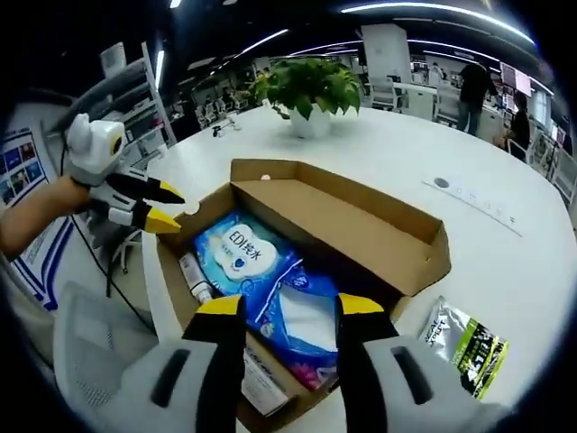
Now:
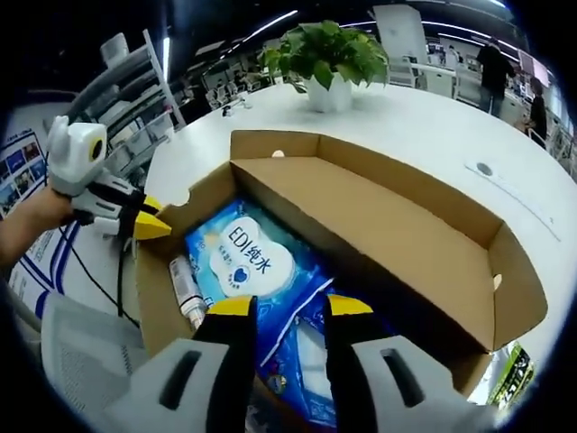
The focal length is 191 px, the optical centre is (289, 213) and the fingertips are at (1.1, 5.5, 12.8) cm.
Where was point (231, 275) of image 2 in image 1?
[232, 263]
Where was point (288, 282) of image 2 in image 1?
[273, 265]
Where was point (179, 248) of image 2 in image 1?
[188, 246]
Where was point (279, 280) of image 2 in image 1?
[267, 264]
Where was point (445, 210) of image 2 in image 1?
[392, 216]
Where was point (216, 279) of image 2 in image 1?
[220, 267]
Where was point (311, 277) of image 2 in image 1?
[287, 259]
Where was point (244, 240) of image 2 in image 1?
[241, 239]
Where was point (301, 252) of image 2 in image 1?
[282, 244]
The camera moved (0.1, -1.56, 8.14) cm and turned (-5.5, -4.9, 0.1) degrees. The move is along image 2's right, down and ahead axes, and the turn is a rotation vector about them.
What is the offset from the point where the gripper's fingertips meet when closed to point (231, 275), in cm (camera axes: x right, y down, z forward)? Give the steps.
Match in image 1: (232, 263)
Lens distortion: small
Corrected for the turn = (232, 263) rotated by (5.5, 4.9, -0.1) degrees = (250, 243)
Parallax in y = 243 − 275 = -32 px
Pixels from centre = 243 − 213 = 30 px
Depth = (focal length × move down − pixels from centre × move ahead) ÷ parallax = (191 × (-1.56) − 30 × 8.14) ÷ (-32) = (-297.96 − 244.2) ÷ (-32) = -542.16 ÷ (-32) = 16.9 cm
Right of the camera ≈ -5.5 cm
Down from the camera ≈ 5.9 cm
Offset = (right, down, depth) − fingertips = (-5.5, 5.9, 16.9) − (1.1, 5.5, 12.8) = (-6.6, 0.4, 4.1) cm
If I closed now, would that point be between the fingertips? no
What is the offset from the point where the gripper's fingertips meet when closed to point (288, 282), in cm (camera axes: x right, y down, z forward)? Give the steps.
Match in image 1: (273, 265)
Lens distortion: small
Corrected for the turn = (273, 265) rotated by (5.5, 4.9, -0.1) degrees = (290, 246)
Parallax in y = 246 − 282 = -36 px
Pixels from centre = 246 − 213 = 33 px
Depth = (focal length × move down − pixels from centre × move ahead) ÷ parallax = (191 × (-1.56) − 33 × 8.14) ÷ (-36) = (-297.96 − 268.62) ÷ (-36) = -566.58 ÷ (-36) = 15.7 cm
Right of the camera ≈ -0.1 cm
Down from the camera ≈ 6.1 cm
Offset = (right, down, depth) − fingertips = (-0.1, 6.1, 15.7) − (1.1, 5.5, 12.8) = (-1.2, 0.6, 2.9) cm
If I closed now, would that point be between the fingertips? no
